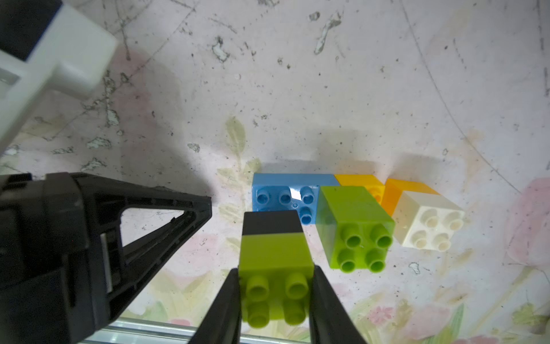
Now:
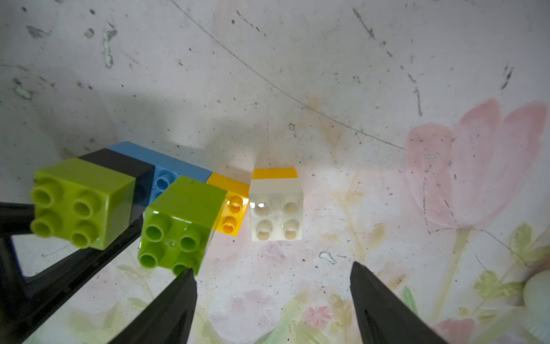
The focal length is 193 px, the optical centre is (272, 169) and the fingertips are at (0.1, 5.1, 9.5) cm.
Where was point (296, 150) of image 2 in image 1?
[437, 173]
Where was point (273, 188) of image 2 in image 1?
[450, 207]
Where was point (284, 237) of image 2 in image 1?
[436, 248]
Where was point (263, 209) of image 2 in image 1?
[432, 222]
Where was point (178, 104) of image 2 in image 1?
[361, 105]
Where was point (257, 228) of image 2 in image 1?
[414, 236]
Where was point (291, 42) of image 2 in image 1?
[483, 80]
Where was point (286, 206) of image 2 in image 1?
[451, 223]
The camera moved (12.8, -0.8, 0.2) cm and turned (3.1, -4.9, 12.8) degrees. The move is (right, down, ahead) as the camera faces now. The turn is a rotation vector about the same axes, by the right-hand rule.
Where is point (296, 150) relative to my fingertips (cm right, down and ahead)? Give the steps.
Match in image 1: (437, 173)
Lens distortion: small
Without the rotation = (437, 173) rotated by (-3.1, 4.9, -12.8) degrees = (465, 143)
Parallax in x = 465 - 296 = 169 px
Pixels from centre = 465 - 272 = 193 px
Depth = (focal length · move right - pixels from centre · move ahead) / parallax = (193 · 12.8 - 193 · 0.2) / 169 = (2470.4 - 38.6) / 169 = 2431.8 / 169 = 14.4 cm
Right of the camera = (x - centre x) · depth / focal length = (296 - 272) · 14.4 / 193 = 1.8 cm
Down from the camera = (y - centre y) · depth / focal length = (150 - 169) · 14.4 / 193 = -1.4 cm
Offset = (right, down, depth) - fingertips = (1.8, -1.4, 14.4) - (0.1, 5.1, 9.5) = (1.7, -6.5, 4.9) cm
If I closed now, would that point be between the fingertips? no
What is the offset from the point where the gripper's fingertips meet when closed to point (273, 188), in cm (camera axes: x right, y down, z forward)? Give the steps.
Match in image 1: (450, 207)
Lens distortion: small
Without the rotation = (450, 207) rotated by (-3.1, 4.9, -12.8) degrees = (490, 175)
Parallax in x = 490 - 273 = 217 px
Pixels from centre = 490 - 272 = 218 px
Depth = (focal length · move right - pixels from centre · move ahead) / parallax = (193 · 12.8 - 218 · 0.2) / 217 = (2470.4 - 43.6) / 217 = 2426.8 / 217 = 11.2 cm
Right of the camera = (x - centre x) · depth / focal length = (273 - 272) · 11.2 / 193 = 0.1 cm
Down from the camera = (y - centre y) · depth / focal length = (188 - 169) · 11.2 / 193 = 1.1 cm
Offset = (right, down, depth) - fingertips = (0.1, 1.1, 11.2) - (0.1, 5.1, 9.5) = (0.0, -4.0, 1.7) cm
If I closed now, would that point be between the fingertips? no
